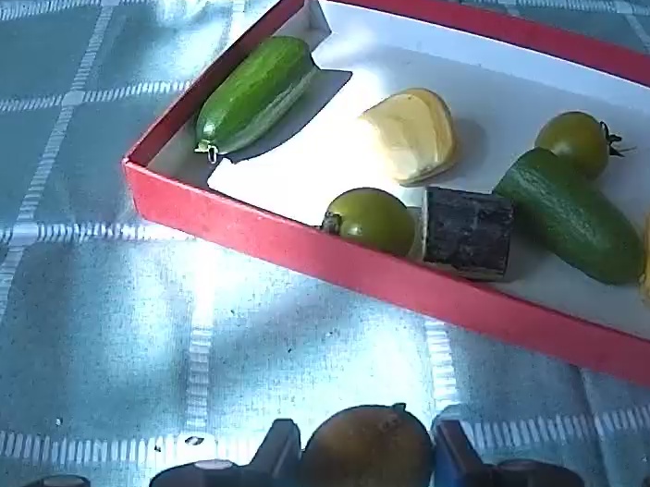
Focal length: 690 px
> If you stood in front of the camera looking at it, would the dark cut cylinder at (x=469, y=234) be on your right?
no
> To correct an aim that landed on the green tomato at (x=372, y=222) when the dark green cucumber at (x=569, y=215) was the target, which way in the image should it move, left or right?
right
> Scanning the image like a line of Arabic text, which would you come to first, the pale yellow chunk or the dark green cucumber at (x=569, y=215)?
the dark green cucumber
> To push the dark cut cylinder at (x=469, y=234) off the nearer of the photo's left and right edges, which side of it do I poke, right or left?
left
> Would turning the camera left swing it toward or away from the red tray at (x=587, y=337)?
away from
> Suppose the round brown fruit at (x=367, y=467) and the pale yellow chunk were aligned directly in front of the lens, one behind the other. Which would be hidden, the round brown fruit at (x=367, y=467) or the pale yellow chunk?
the pale yellow chunk
